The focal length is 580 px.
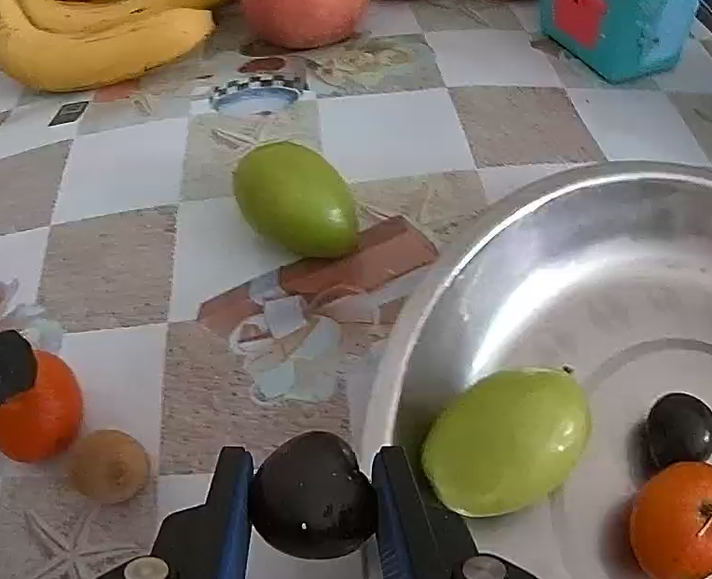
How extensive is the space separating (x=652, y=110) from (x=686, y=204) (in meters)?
0.10

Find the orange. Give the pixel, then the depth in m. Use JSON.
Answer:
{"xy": [34, 406], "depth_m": 0.166}

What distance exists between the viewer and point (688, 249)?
21.0 cm

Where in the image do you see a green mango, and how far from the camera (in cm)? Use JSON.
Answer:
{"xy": [507, 442], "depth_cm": 14.8}

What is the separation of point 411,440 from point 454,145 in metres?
0.15

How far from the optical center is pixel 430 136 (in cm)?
26.4

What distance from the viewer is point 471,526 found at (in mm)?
166

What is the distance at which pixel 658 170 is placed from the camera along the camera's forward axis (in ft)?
0.67

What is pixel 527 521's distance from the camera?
0.544 ft

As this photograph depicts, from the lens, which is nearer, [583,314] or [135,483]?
[135,483]

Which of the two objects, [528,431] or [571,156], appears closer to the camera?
[528,431]

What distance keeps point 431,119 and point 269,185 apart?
4.05 inches

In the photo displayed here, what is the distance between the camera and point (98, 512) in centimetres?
17.3

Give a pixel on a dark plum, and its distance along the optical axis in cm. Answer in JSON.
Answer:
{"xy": [314, 495], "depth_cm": 10.6}

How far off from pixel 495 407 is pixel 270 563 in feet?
0.28

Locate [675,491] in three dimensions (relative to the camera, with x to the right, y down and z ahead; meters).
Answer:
(0.094, 0.057, 0.141)

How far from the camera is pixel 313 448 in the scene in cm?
11.3

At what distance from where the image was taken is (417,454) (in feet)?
0.53

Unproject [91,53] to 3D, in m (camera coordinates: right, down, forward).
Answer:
(-0.153, -0.142, 0.292)
